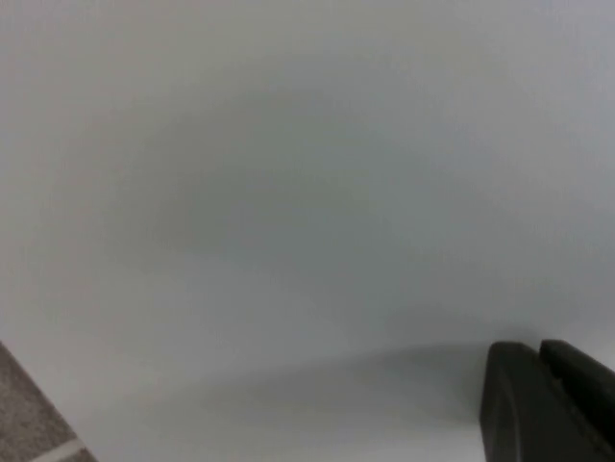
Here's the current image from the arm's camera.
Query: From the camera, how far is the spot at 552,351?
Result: 10.3 centimetres
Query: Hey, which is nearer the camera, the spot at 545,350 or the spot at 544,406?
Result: the spot at 544,406
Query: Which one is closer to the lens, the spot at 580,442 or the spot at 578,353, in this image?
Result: the spot at 580,442
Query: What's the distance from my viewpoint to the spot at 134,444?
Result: 14.1 centimetres
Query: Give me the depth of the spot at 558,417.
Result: 8.2 centimetres
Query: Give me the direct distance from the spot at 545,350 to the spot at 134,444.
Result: 9.6 centimetres
